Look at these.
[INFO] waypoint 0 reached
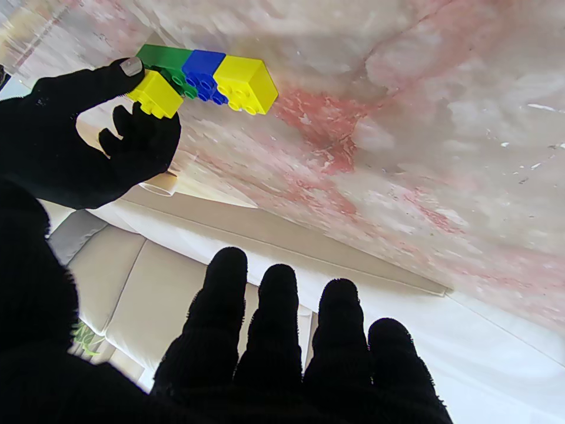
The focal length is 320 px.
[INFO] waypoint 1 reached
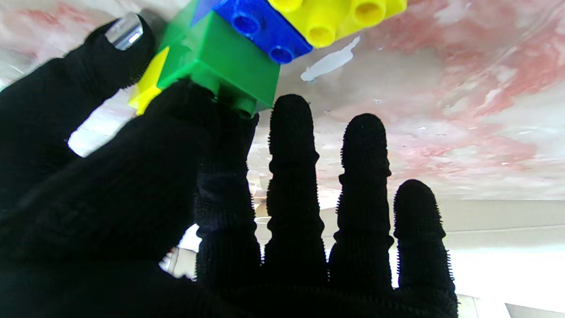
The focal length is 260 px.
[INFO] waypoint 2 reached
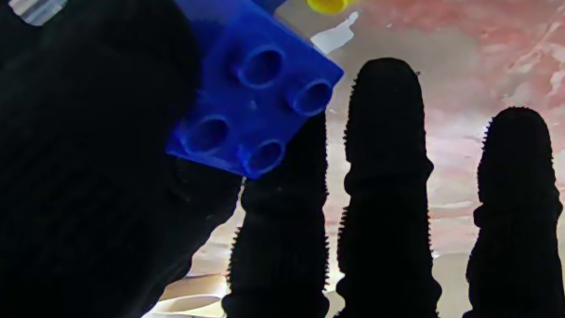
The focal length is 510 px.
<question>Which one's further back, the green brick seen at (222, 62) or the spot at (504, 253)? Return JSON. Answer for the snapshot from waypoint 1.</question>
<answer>{"value": "spot at (504, 253)"}</answer>
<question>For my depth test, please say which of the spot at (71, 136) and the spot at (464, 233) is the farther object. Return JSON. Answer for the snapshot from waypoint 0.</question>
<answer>{"value": "spot at (464, 233)"}</answer>
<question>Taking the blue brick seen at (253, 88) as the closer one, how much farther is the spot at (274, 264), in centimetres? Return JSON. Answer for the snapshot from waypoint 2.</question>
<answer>{"value_cm": 2.5}</answer>
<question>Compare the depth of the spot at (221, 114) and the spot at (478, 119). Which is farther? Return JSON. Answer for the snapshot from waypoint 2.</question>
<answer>{"value": "spot at (478, 119)"}</answer>
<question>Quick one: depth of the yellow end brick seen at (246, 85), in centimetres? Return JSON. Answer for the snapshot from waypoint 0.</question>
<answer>{"value_cm": 20.7}</answer>
